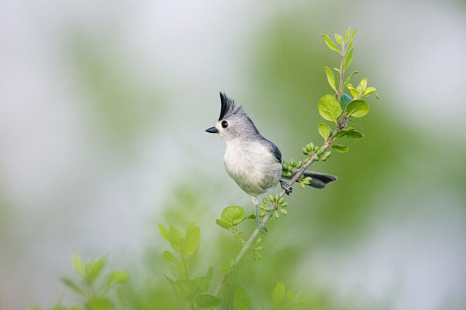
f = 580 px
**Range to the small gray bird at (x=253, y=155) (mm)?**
It's 488 millimeters away.

